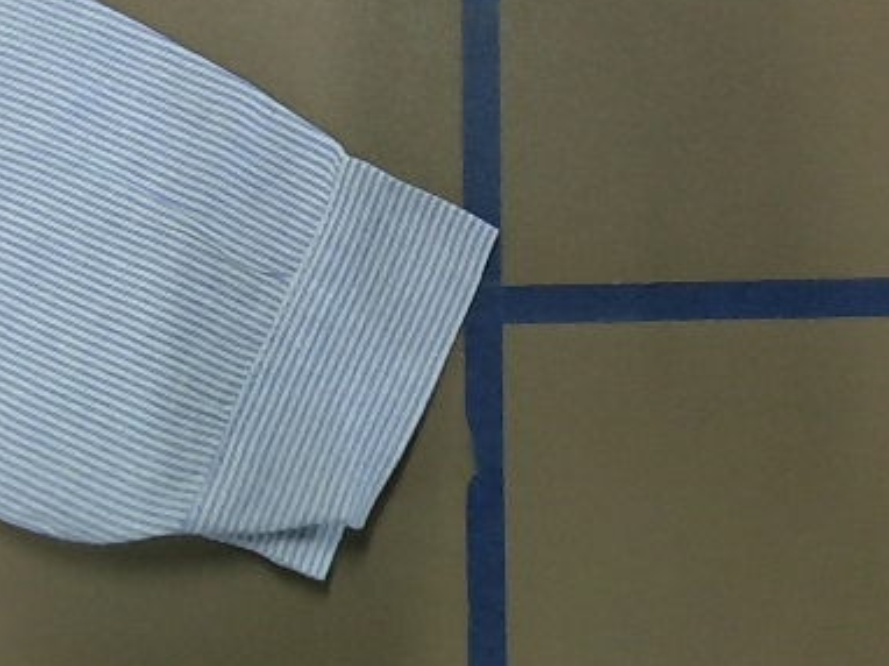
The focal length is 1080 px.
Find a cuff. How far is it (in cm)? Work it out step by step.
Location: (354, 352)
Opposite edges: (265, 553), (425, 193)
Apparent span = sqrt((425 - 265)**2 + (553 - 193)**2) = 394 px
True span ~ 10.1 cm
Depth = focal length * true span / apparent span = 1080 * 10.1 / 394 = 27.7 cm
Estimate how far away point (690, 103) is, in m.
0.278
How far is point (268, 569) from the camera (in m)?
0.280
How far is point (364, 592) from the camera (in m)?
0.277
